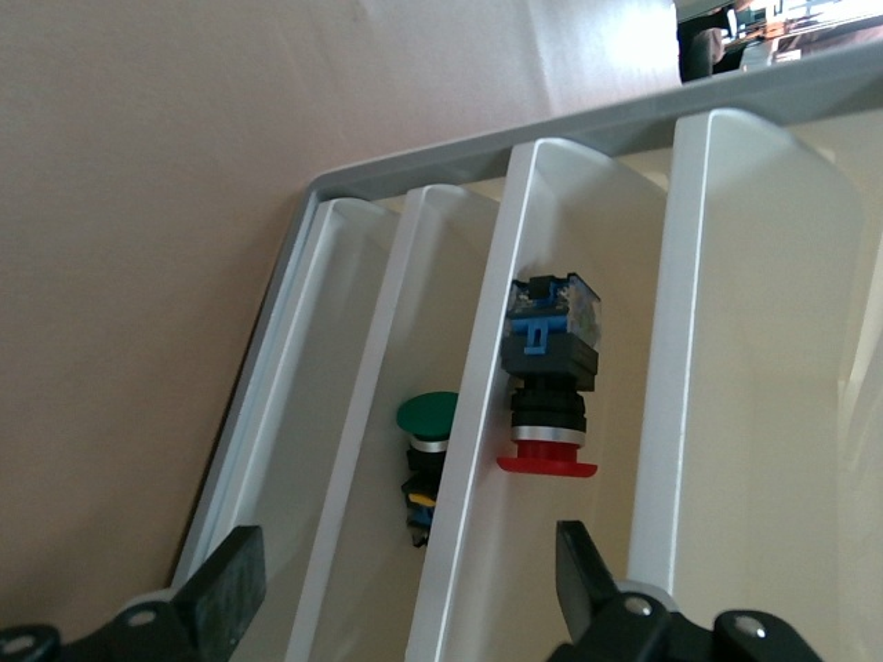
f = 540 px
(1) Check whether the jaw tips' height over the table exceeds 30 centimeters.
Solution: no
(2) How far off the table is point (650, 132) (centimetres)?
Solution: ~19.8 centimeters
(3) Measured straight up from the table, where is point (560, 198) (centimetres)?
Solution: ~15.8 centimeters
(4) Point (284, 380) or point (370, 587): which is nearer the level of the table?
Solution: point (284, 380)
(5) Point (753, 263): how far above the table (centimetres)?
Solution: ~23.0 centimeters
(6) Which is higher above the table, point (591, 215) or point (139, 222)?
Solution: point (591, 215)
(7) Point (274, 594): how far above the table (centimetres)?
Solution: ~2.8 centimeters
